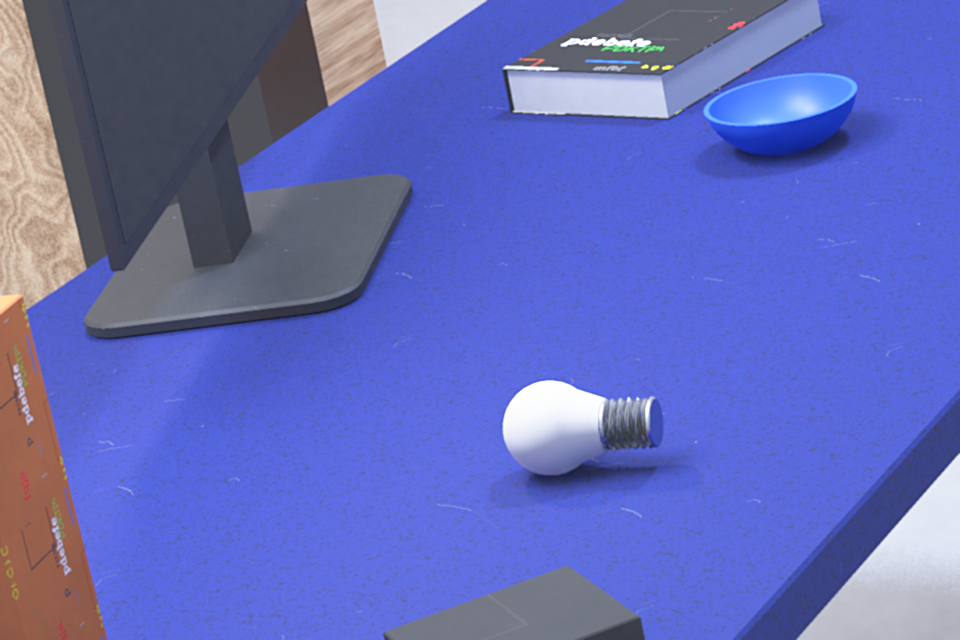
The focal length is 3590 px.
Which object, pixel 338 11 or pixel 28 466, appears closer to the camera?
pixel 28 466

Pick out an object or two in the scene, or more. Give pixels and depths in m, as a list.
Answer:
- monitor (177,132): 2.040 m
- bulb (576,426): 1.757 m

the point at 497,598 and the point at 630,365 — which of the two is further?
the point at 630,365

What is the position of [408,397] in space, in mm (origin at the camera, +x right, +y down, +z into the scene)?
(-38, 41, 1921)

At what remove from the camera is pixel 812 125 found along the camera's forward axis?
7.072ft

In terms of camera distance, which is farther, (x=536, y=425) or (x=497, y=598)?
(x=536, y=425)

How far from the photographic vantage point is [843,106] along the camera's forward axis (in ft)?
7.103

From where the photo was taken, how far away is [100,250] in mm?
4283

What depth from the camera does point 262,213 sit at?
2.239 m

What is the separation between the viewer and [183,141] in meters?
2.050

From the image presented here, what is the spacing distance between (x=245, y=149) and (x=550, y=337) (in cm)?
218.6

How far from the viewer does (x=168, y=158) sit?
6.615ft

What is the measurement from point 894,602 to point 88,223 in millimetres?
1412

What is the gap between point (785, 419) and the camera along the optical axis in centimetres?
179.4

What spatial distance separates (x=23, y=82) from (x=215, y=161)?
2.145 meters

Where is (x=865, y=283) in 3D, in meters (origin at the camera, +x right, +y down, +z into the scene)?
(0.210, -0.020, 1.952)

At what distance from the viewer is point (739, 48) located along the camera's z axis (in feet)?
7.721

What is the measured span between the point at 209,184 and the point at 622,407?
1.524 ft
